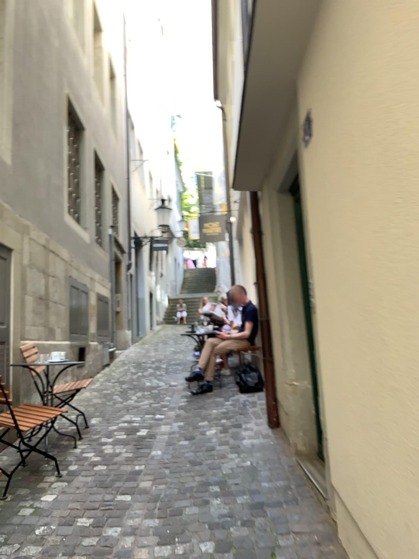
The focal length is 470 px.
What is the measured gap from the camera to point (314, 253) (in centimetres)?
247

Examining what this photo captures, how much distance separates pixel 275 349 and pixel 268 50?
2.35m

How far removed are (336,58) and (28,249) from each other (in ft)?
12.3

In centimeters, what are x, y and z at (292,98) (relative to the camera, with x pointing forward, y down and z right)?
(274, -105, 48)

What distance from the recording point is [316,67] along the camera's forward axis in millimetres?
2213

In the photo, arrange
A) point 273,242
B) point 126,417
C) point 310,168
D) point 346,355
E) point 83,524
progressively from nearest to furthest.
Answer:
point 346,355
point 310,168
point 83,524
point 273,242
point 126,417

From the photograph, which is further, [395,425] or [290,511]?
[290,511]

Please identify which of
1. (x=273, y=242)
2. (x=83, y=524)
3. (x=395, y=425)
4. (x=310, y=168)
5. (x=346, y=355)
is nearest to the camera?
(x=395, y=425)

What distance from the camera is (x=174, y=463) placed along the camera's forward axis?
3.55 metres

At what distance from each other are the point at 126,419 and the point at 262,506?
240cm

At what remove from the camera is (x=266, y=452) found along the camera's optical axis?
3.67 meters

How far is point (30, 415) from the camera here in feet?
10.7

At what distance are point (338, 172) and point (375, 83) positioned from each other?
49cm

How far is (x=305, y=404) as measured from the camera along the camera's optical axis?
11.3 ft

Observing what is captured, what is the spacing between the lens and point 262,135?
3332 mm

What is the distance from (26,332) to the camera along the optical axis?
465cm

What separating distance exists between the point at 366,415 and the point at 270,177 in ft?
9.02

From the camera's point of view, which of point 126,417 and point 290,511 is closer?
point 290,511

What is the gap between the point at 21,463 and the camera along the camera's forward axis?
354 centimetres

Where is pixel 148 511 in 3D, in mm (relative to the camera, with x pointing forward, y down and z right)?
(2789, 1381, -367)

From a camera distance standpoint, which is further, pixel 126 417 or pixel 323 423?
pixel 126 417

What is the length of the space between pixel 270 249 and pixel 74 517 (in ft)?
8.07

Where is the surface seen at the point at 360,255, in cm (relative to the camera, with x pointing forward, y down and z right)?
(172, -8, 55)
